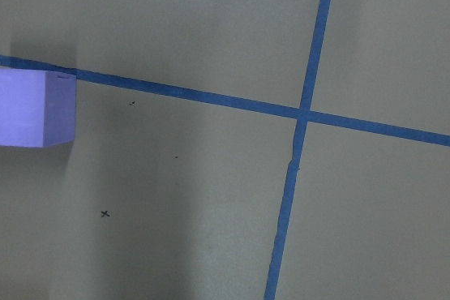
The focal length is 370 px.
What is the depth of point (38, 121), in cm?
29.1
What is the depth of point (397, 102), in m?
0.359
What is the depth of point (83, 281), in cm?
35.7
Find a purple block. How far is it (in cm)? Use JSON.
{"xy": [22, 107], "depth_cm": 29.0}
